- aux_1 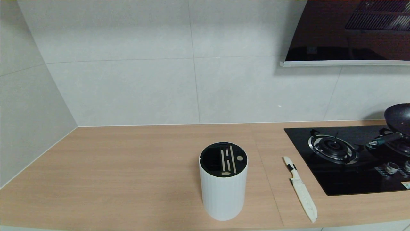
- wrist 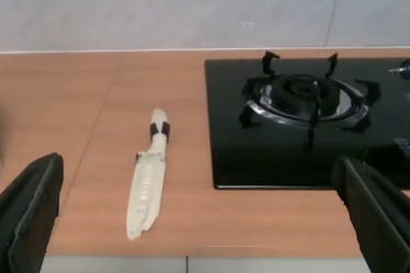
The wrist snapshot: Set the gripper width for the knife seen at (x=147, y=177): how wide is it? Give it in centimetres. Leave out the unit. 4.4
